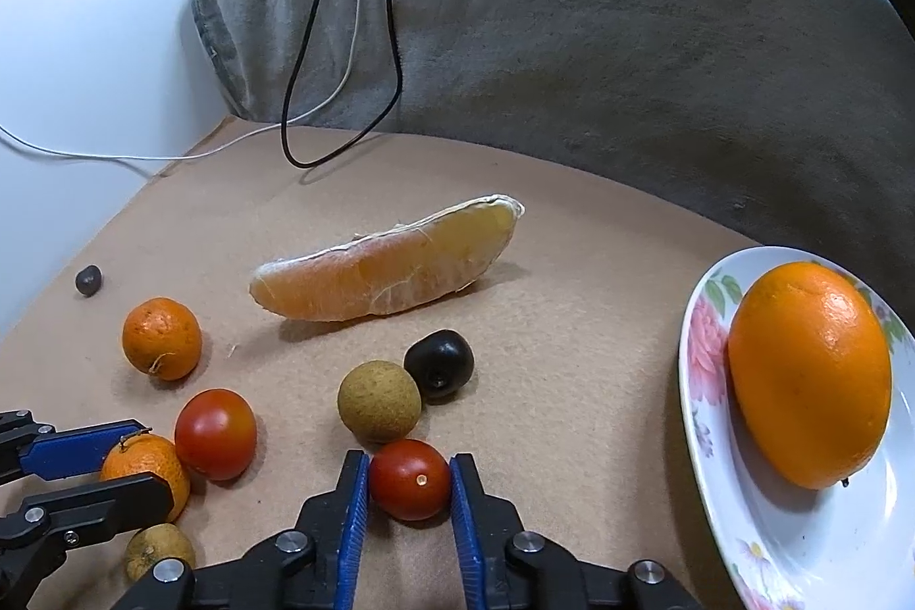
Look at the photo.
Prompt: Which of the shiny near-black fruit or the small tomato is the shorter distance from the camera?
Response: the small tomato

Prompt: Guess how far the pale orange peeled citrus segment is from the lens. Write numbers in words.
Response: one hundred fifty-eight millimetres

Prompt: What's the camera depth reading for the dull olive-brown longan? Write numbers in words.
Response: one hundred twenty-two millimetres

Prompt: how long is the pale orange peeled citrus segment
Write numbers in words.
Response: one hundred three millimetres

